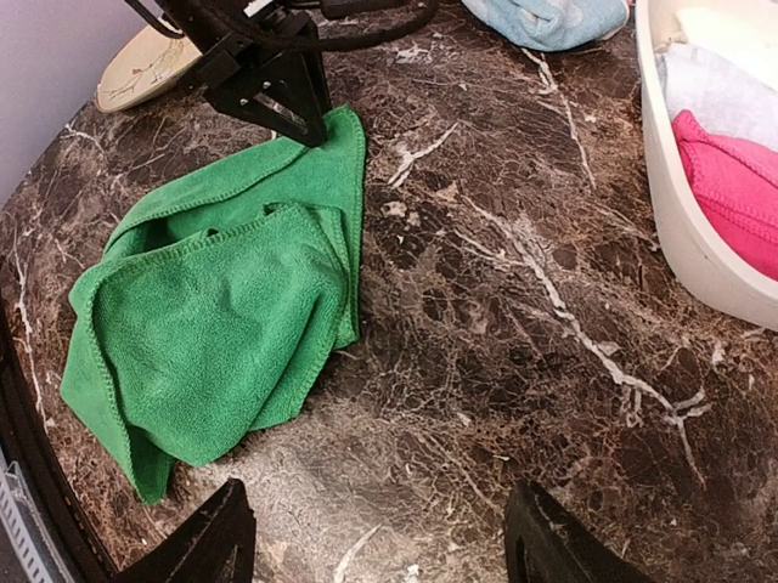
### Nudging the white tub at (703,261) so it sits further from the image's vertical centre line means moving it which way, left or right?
right

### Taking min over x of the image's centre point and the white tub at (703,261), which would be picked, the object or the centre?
the centre

